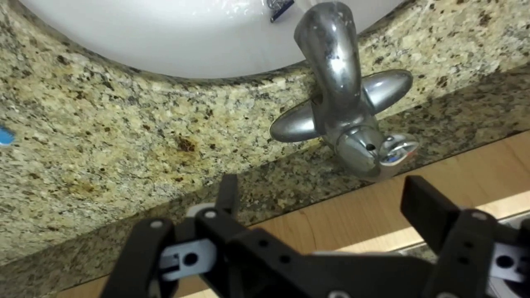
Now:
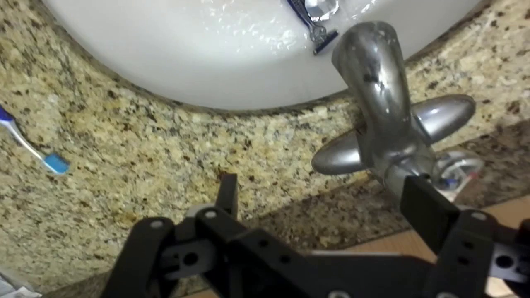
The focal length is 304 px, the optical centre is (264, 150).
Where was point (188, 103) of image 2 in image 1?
[145, 70]
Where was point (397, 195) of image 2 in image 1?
[347, 161]
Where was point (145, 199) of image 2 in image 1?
[102, 169]
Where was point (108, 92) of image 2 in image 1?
[58, 57]
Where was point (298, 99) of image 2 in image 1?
[257, 69]
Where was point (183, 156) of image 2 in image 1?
[142, 125]
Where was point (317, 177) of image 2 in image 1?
[275, 144]
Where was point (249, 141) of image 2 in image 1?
[210, 111]
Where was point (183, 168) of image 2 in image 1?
[143, 137]
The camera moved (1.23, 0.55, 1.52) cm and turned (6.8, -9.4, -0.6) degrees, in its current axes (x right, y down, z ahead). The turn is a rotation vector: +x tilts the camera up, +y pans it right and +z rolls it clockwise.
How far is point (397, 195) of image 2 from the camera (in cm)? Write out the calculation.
Same point in image 1: (347, 161)
Lens distortion: small
Corrected for the turn = (347, 161) rotated by (-6.8, 9.4, 0.6) degrees = (405, 201)
Disparity in x = 405 − 397 = 8 px, too small to triangulate
Depth by eye ≈ 24.2 cm
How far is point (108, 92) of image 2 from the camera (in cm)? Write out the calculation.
Same point in image 1: (58, 57)
Lens distortion: small
Corrected for the turn = (58, 57) rotated by (-6.8, 9.4, 0.6) degrees = (129, 100)
Disparity in x = 129 − 108 = 21 px
Pixels from centre = 129 − 264 = -135 px
Depth = (focal length × move right − pixels from centre × move ahead) ÷ disparity = (304 × 1.23 − (-135) × 1.52) ÷ 21 = (373.92 − (-205.2)) ÷ 21 = 579.12 ÷ 21 = 27.6 cm
